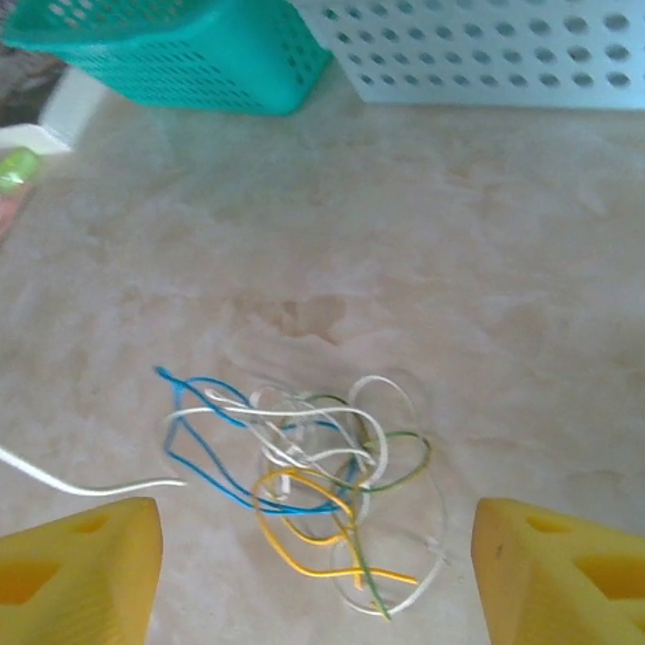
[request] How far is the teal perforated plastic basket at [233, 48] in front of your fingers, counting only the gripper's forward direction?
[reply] 10.5 inches
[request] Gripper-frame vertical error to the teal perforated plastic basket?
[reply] up by 3.1 inches
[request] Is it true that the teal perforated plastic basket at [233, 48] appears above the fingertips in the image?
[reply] yes
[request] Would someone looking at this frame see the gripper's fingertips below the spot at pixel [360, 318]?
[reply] yes
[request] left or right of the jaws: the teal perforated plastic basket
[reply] left
